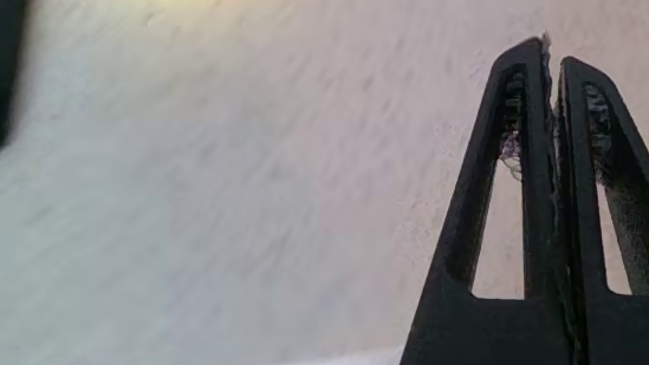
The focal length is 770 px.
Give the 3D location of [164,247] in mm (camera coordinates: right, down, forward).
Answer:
(-59, 24, 317)

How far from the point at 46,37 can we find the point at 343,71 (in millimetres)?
138

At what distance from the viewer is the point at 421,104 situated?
0.314 m

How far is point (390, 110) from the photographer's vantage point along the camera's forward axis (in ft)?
1.041

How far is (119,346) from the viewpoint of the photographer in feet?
1.002

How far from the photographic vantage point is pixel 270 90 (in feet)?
1.098

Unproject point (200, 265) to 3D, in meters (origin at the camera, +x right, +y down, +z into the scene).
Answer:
(-0.045, 0.030, 0.311)

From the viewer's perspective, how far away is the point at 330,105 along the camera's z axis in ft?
1.066

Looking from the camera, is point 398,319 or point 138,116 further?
point 138,116

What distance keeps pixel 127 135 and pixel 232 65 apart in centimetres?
5.1

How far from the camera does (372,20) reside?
33.1cm

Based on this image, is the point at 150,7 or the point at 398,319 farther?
the point at 150,7

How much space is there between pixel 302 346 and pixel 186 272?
5.5cm

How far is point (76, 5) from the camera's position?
37.4 centimetres

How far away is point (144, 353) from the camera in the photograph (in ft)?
0.992

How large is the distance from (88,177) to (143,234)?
0.037 meters

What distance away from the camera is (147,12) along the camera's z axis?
1.194ft

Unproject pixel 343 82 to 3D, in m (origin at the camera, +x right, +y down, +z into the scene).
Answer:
(0.009, -0.043, 0.327)

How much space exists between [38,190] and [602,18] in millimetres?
240

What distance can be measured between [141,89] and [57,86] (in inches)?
1.48

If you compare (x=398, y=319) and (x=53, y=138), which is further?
(x=53, y=138)
